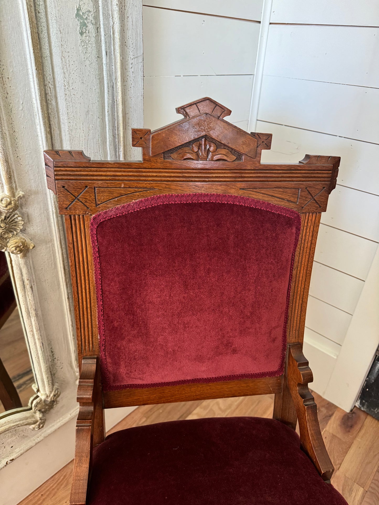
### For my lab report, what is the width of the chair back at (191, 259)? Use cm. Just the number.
45.1

